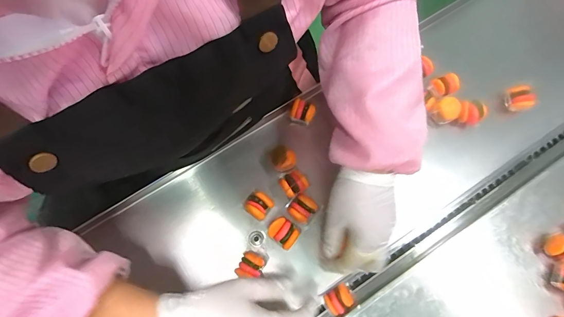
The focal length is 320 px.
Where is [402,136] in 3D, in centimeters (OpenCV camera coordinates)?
(11.5, -2.1, 30.7)

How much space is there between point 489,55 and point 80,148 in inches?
67.38

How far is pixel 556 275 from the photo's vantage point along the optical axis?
381 millimetres

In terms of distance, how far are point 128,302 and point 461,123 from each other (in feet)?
1.475

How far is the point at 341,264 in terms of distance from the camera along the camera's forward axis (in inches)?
13.56

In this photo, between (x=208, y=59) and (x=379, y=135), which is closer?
(x=208, y=59)

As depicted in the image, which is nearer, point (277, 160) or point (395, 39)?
point (395, 39)

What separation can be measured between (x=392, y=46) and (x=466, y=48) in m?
1.538

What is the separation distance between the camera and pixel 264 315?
292mm

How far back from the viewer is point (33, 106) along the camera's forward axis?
196 mm

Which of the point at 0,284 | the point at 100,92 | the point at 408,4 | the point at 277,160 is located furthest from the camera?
the point at 277,160

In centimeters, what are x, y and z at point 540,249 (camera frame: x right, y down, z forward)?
(32.3, 11.4, 40.2)

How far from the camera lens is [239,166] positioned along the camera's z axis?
2.085ft

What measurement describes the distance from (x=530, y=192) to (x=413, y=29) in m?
0.299

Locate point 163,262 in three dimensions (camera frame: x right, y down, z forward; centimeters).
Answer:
(-15.3, 13.3, 41.4)

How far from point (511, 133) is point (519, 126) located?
4.6 centimetres

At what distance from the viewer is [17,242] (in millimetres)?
275

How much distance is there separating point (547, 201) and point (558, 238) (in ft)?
0.248

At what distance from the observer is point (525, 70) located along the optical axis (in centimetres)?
132.2

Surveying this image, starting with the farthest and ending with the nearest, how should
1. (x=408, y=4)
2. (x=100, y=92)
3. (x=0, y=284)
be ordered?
(x=408, y=4) > (x=0, y=284) > (x=100, y=92)

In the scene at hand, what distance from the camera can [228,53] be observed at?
0.231 meters

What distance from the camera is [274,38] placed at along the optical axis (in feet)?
0.780

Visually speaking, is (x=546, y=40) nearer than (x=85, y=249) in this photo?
No
